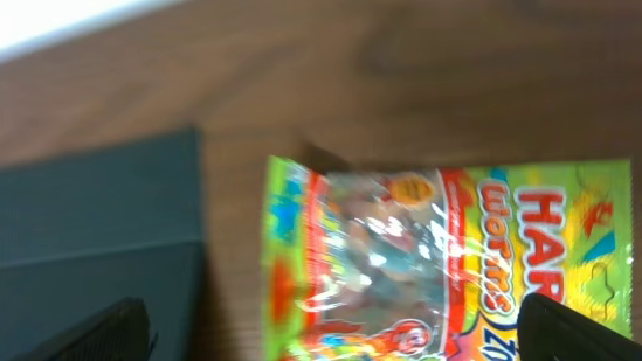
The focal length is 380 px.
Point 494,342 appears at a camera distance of 18.6 centimetres.
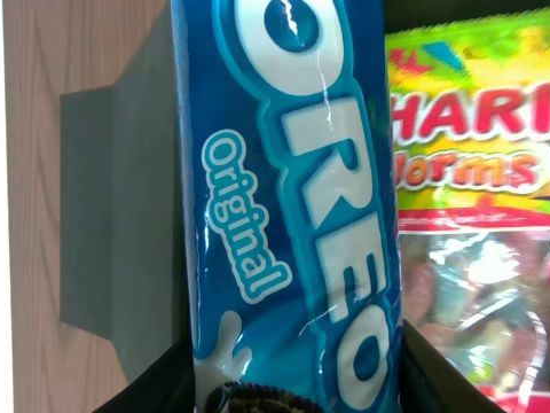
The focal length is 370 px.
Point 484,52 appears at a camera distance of 13.6 centimetres.
